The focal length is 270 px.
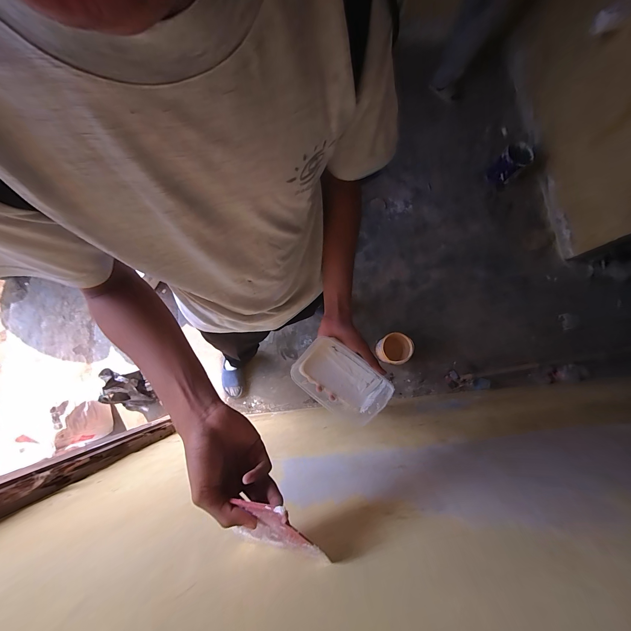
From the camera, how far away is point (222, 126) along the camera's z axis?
19.0 centimetres

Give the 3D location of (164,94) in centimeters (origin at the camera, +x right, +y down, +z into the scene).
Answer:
(-9.1, -13.3, 16.0)

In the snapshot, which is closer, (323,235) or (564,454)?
(323,235)

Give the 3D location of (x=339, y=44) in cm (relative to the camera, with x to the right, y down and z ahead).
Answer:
(1.7, -19.1, 18.8)

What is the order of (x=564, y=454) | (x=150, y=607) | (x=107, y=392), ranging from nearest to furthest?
1. (x=150, y=607)
2. (x=564, y=454)
3. (x=107, y=392)

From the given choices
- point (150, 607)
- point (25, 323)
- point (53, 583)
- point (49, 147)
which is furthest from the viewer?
point (25, 323)

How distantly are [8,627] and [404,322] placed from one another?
1.445m

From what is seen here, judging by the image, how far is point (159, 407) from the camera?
1361 mm

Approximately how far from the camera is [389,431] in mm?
748

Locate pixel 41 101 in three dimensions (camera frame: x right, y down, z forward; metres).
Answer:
(-0.152, -0.119, 0.147)

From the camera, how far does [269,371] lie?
139.3cm

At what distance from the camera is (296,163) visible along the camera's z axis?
9.77 inches

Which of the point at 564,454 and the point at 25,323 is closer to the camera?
the point at 564,454

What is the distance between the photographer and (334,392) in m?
0.513

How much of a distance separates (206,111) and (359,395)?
1.570 ft

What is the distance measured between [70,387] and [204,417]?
1.520 m

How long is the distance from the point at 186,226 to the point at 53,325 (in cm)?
172.8

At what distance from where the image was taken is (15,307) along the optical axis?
1.426m

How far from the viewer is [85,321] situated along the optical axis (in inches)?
56.76

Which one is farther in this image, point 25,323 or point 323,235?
point 25,323

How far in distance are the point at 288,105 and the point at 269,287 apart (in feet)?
0.863

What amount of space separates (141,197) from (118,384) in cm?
131.6

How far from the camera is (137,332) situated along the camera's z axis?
0.352 meters
